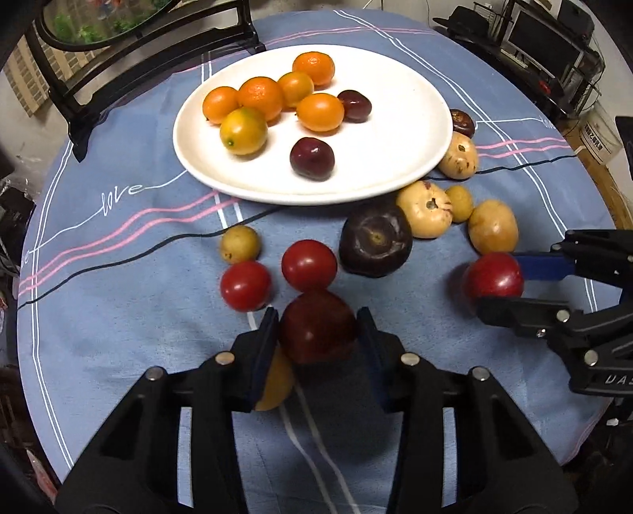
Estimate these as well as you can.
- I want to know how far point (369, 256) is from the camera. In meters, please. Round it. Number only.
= 0.14
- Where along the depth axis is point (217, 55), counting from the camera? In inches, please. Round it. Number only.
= 12
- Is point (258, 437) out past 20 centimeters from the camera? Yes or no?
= no
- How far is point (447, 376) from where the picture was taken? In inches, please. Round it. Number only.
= 3
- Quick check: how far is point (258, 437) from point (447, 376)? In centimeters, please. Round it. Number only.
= 12
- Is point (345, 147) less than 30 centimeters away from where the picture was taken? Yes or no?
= yes
